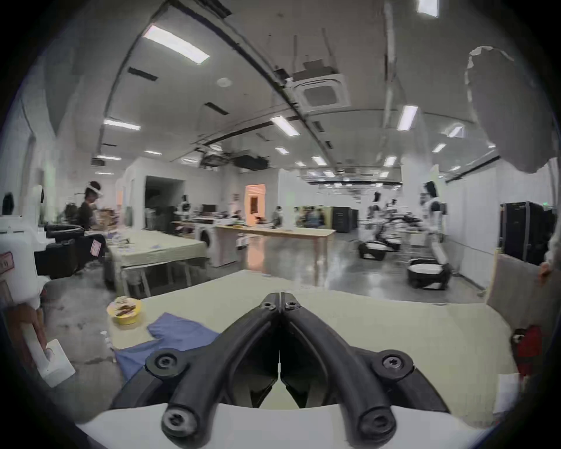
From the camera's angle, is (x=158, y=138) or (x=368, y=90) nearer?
(x=368, y=90)

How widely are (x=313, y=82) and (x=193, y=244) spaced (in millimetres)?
3196

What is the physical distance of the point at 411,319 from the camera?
608mm

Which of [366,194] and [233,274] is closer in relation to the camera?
[233,274]

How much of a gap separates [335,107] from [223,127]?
6.060 m

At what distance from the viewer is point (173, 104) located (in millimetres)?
4399

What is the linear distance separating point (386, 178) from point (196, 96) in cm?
894.2

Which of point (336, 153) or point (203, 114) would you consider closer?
point (203, 114)

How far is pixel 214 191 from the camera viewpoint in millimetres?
7724

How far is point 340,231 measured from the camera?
7.568 meters

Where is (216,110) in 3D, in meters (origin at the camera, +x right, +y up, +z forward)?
(-2.656, 4.710, 5.459)

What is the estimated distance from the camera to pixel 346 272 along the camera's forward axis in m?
2.763

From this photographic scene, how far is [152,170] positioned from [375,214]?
7790 mm

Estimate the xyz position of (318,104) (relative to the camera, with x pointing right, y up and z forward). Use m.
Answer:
(0.789, 2.482, 2.782)

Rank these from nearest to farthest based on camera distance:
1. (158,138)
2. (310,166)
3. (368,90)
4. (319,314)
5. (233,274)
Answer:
1. (319,314)
2. (233,274)
3. (368,90)
4. (158,138)
5. (310,166)

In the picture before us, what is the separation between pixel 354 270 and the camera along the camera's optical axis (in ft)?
9.373

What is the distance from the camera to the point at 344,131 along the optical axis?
21.823 feet

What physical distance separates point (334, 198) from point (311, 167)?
2.047m

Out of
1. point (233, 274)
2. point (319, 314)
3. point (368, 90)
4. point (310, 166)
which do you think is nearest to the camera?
point (319, 314)

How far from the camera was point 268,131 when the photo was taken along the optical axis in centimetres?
756.9

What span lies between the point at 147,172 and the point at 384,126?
30.080 ft

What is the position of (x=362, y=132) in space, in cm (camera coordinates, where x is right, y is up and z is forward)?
(377.8, 424.7, 633.4)

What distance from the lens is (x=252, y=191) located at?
8305 mm
